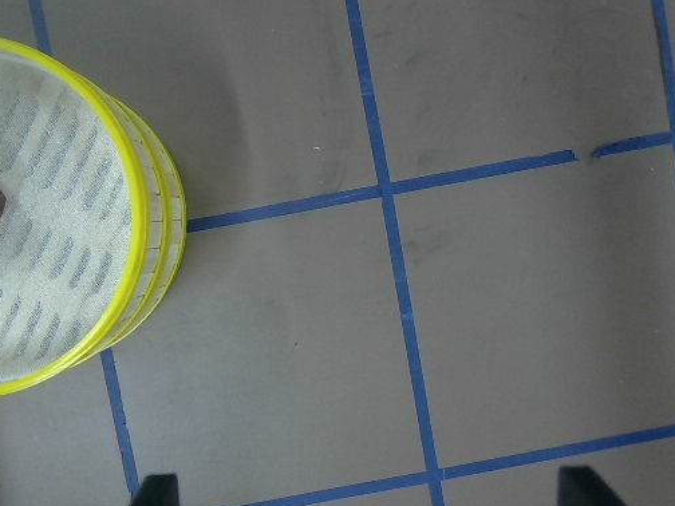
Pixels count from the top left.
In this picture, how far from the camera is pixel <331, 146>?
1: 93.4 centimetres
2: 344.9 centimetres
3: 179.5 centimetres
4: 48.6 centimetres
4
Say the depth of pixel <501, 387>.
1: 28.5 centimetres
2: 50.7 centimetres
2
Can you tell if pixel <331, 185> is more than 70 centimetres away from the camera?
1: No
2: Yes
1
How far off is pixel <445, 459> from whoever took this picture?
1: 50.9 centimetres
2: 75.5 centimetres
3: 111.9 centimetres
1
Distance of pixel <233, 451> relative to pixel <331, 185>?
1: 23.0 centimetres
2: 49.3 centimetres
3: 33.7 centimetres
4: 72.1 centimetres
1
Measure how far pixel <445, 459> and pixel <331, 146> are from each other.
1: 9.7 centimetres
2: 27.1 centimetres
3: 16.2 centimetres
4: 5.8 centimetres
2
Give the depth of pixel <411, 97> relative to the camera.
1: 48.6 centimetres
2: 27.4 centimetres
1
